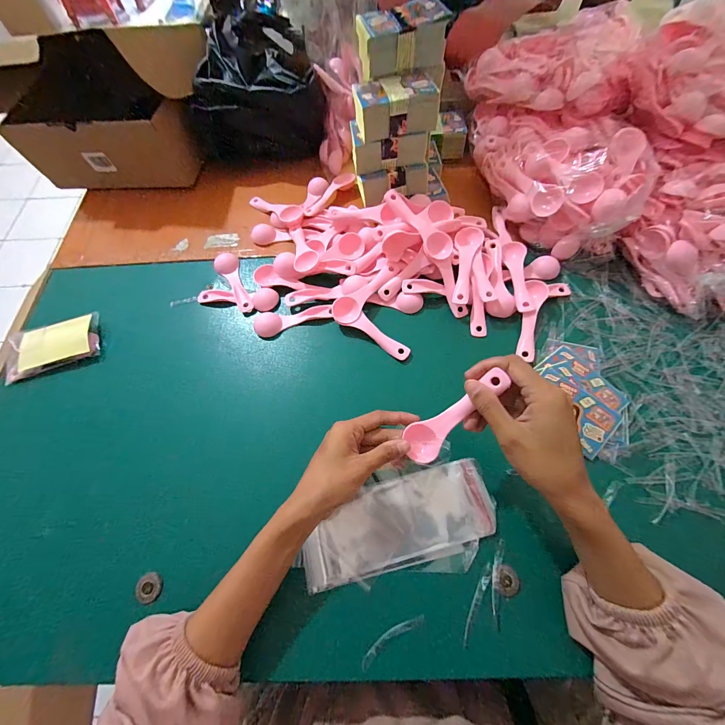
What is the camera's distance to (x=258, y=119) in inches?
19.51

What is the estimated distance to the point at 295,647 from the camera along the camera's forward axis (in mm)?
277

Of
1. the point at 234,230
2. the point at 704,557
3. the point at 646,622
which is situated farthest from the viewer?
the point at 234,230

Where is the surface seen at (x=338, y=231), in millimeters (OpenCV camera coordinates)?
(-35, -193, 465)

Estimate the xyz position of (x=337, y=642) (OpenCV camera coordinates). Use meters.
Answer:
(-0.022, 0.248, 0.279)

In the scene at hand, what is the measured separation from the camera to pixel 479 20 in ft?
1.666

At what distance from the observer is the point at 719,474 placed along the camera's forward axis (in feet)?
1.060

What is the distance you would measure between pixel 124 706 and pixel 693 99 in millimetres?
813

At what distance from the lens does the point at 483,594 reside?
0.288 meters

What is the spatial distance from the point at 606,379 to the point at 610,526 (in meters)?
0.211

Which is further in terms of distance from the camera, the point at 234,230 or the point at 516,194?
the point at 234,230

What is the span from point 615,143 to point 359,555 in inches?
22.23

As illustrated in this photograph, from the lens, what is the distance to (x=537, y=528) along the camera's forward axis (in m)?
0.305

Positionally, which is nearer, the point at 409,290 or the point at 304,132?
the point at 409,290

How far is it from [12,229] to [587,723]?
2.758 meters

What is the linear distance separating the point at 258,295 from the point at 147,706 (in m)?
0.397

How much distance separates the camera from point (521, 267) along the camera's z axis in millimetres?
419

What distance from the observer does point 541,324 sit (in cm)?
41.0

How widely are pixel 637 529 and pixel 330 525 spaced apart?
0.984ft

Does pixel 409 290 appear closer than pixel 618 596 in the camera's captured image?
No

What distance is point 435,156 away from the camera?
1.618 feet

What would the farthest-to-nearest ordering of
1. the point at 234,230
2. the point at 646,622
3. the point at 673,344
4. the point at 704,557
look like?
the point at 234,230 → the point at 673,344 → the point at 704,557 → the point at 646,622

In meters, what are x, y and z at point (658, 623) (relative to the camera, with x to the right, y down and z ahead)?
(0.199, 0.175, 0.212)
